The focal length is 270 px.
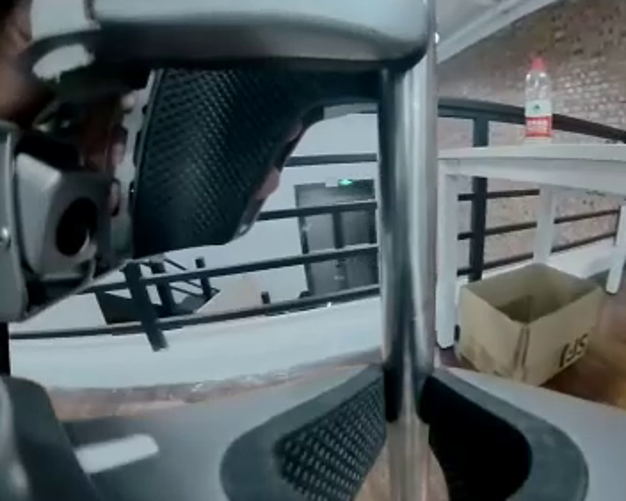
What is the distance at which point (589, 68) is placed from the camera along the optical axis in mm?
1101

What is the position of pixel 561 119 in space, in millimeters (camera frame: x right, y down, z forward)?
(1098, -630, 812)

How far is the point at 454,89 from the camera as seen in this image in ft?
10.263

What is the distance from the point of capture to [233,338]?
3.681 feet

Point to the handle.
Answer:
(408, 199)

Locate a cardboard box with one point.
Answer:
(527, 320)

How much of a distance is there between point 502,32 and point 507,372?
134.46 inches

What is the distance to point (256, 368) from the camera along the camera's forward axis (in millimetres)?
1057

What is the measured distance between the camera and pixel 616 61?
2.812 feet

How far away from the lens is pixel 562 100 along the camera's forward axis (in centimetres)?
145.4

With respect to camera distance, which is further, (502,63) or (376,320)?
(502,63)

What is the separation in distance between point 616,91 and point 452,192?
1.951 meters

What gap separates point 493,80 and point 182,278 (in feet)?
11.352

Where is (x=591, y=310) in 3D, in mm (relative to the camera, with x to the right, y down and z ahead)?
(852, 213, 546)

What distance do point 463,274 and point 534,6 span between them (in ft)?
9.182

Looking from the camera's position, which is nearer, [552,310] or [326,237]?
[552,310]

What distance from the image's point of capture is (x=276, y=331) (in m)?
1.114

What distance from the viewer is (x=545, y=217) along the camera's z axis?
776mm

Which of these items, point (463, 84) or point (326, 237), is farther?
point (326, 237)
